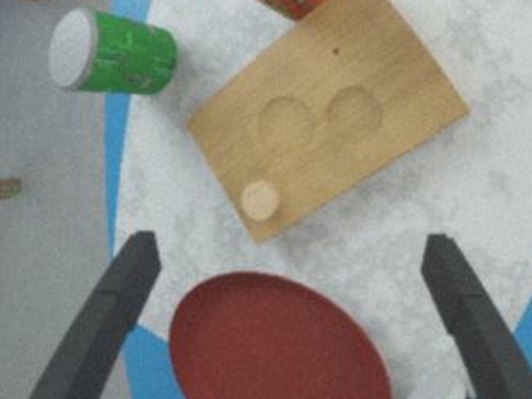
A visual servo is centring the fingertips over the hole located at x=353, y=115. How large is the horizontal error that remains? 57 mm
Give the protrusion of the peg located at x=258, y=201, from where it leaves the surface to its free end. 7 mm
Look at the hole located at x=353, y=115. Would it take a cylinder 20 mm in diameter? yes
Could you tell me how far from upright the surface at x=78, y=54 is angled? 88 degrees
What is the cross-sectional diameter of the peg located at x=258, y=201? 30 mm
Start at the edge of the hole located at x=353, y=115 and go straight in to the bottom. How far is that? 4 mm
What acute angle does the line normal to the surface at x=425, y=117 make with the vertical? 0 degrees
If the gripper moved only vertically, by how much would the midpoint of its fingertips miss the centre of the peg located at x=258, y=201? 93 mm
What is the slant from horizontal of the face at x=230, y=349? 0 degrees
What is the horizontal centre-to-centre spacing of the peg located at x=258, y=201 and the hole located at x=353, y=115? 99 mm
